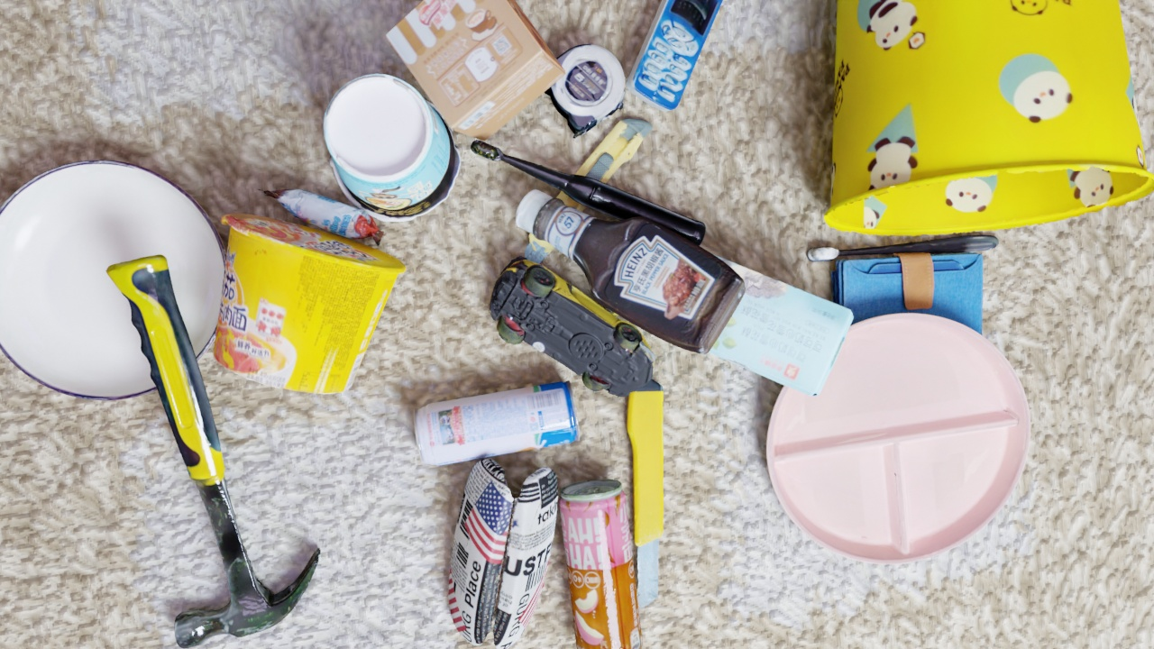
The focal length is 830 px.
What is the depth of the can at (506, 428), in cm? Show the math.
Edges: (415, 438), (574, 410)
Physical span ≈ 13.6 cm
Apparent span = √((574 − 415)² + (438 − 410)²) = 161 px
Distance = focal length × physical span ÷ apparent span = 830 × 13.6 ÷ 161 = 70.1 cm
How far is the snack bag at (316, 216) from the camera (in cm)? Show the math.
Edges: (263, 190), (383, 234)
Physical span ≈ 10.6 cm
Apparent span = √((383 − 263)² + (234 − 190)²) = 128 px
Distance = focal length × physical span ÷ apparent span = 830 × 10.6 ÷ 128 = 68.7 cm
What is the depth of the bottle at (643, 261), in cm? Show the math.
Edges: (520, 200), (727, 319)
Physical span ≈ 19.4 cm
Apparent span = √((727 − 520)² + (319 − 200)²) = 239 px
Distance = focal length × physical span ÷ apparent span = 830 × 19.4 ÷ 239 = 67.4 cm
